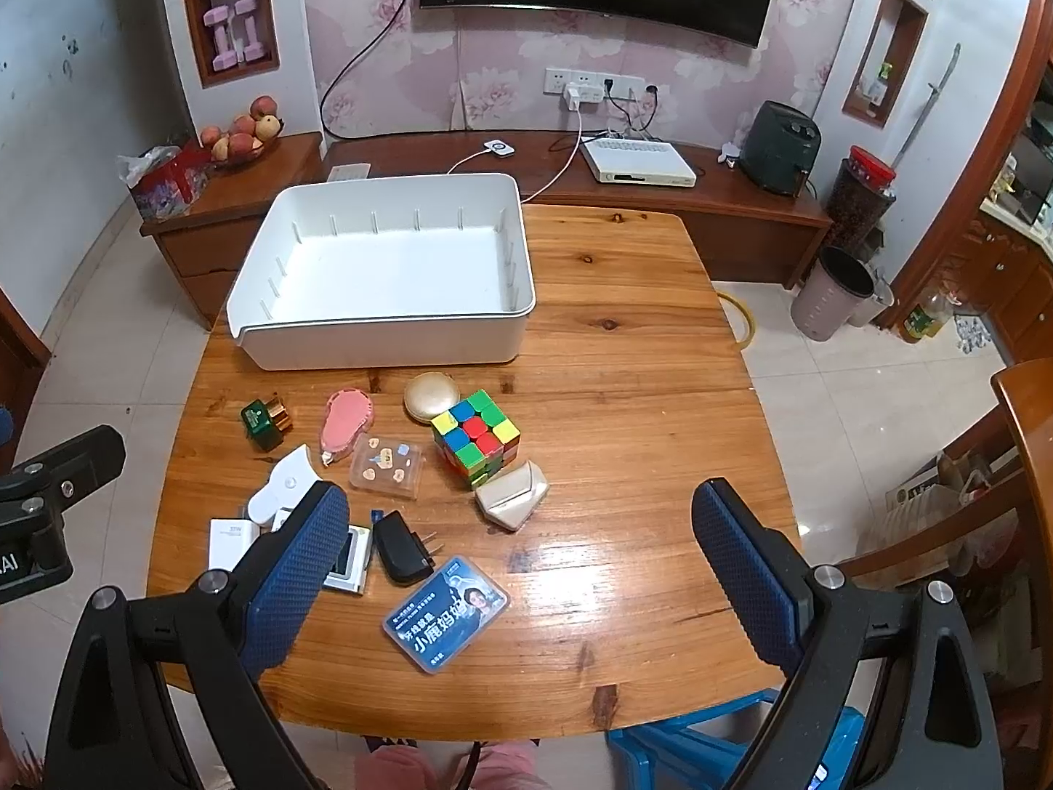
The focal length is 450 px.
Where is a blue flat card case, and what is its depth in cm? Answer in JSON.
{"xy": [446, 613], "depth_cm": 29.2}
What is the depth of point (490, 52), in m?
1.124
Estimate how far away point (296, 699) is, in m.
0.255
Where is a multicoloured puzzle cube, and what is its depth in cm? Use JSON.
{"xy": [475, 438], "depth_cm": 35.6}
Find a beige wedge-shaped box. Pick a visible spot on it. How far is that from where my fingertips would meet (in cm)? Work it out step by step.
Where the fingertips would meet: pixel (524, 482), depth ≈ 12.9 cm
Beige wedge-shaped box: pixel (513, 494), depth ≈ 36.0 cm
Ahead = object depth - fingertip depth = 36.0 - 12.9 = 23.1 cm
Right of the fingertips ≈ -0.7 cm
Down from the fingertips ≈ 7.5 cm
Straight-line distance = √(ahead² + right² + down²) = √(23.1² + (-0.7)² + 7.5²) = 24.3 cm
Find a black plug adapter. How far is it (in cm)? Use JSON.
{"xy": [404, 545], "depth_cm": 32.7}
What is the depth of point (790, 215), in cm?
124.3
